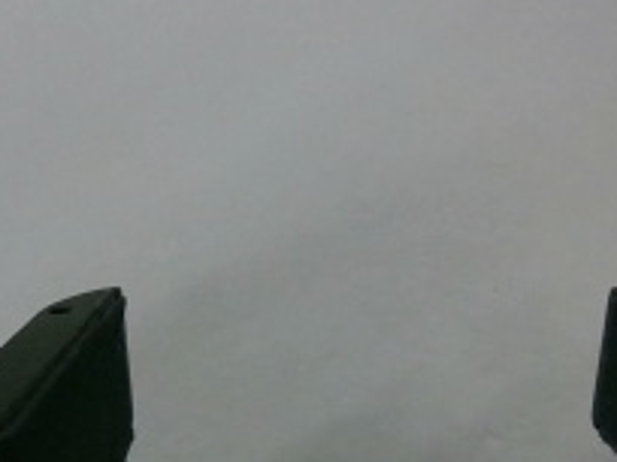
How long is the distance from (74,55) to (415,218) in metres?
0.129

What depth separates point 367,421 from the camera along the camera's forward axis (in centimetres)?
13.5

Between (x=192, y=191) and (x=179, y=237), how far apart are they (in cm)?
1.5

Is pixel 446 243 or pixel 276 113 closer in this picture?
pixel 446 243

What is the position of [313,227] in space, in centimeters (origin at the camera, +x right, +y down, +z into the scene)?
(0.1, -0.1, 16.7)

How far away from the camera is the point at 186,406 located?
142 mm

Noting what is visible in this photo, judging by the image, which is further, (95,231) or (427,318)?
(95,231)

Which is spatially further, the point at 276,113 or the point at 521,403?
the point at 276,113

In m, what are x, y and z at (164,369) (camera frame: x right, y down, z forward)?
(-0.033, 0.032, 0.148)

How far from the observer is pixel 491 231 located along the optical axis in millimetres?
159

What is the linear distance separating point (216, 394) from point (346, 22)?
12.8 cm

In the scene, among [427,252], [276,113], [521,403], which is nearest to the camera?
[521,403]

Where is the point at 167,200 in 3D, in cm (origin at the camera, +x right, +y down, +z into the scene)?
(-3.8, -0.8, 17.8)

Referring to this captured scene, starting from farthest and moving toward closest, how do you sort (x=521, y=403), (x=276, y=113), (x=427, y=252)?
(x=276, y=113) → (x=427, y=252) → (x=521, y=403)

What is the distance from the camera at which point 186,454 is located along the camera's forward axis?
136 mm

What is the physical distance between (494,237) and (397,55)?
2.79 inches

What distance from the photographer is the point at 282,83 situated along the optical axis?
20.0 cm

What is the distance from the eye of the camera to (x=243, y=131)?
0.190 m

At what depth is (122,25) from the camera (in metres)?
0.226

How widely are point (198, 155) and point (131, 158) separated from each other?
0.064 ft

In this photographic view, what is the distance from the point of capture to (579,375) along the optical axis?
135 mm

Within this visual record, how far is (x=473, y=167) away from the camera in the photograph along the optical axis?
172mm
